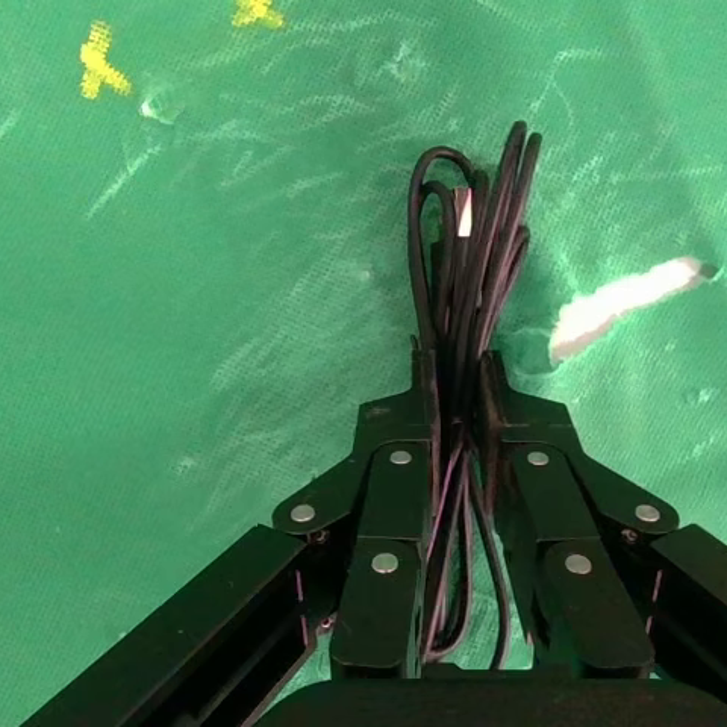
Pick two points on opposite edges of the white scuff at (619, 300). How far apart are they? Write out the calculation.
Physical size ≈ 4.6 cm
Edges: (549, 341), (695, 257)
Size in the image = √((695 - 549)² + (341 - 257)²) = 168 px
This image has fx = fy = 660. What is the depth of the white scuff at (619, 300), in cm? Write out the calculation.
Depth = focal length · physical size / size in the image = 660 · 4.6 / 168 = 18.1 cm
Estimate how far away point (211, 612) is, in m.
0.08
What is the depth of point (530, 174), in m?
0.17
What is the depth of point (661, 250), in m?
0.17
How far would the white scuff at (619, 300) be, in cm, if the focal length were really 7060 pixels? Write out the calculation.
Depth = focal length · physical size / size in the image = 7060 · 4.6 / 168 = 193.3 cm
